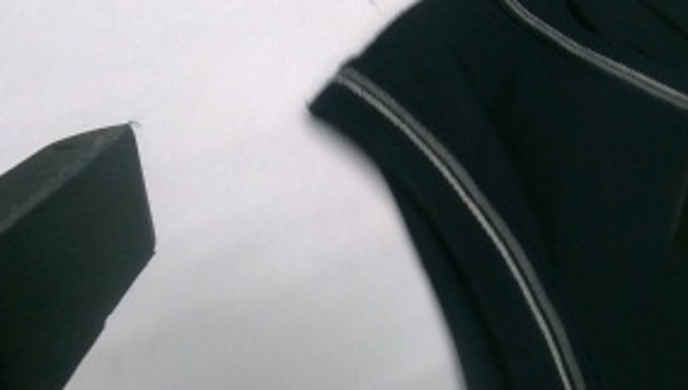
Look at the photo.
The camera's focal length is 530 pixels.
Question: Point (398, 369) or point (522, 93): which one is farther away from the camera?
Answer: point (522, 93)

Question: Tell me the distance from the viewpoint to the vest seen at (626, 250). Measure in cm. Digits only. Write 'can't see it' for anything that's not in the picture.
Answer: 17.7

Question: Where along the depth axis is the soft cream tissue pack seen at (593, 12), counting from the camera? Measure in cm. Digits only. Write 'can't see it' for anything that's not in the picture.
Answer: can't see it

